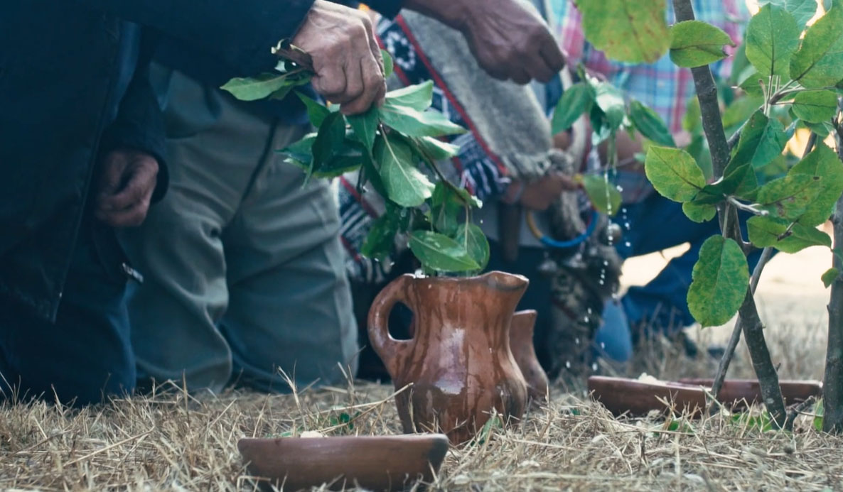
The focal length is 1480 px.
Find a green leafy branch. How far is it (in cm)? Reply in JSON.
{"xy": [384, 165], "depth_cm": 184.2}
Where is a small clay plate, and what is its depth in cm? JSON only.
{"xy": [755, 391], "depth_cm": 192.1}
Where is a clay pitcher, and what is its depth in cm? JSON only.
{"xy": [453, 352], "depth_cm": 177.4}
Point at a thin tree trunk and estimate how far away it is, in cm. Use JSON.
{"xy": [752, 287], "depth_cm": 177.6}
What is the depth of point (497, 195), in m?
2.614
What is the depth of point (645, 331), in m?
3.286
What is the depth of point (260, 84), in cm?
180.1
